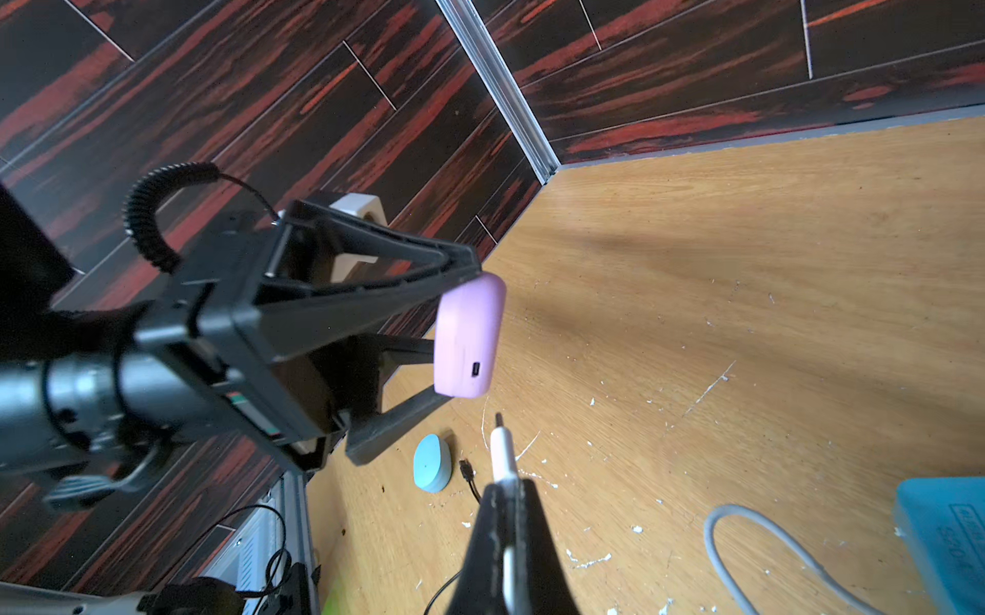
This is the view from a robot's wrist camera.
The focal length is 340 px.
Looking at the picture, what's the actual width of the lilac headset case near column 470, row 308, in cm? 2.5 cm.
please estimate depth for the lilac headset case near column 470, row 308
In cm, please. 12.9 cm.
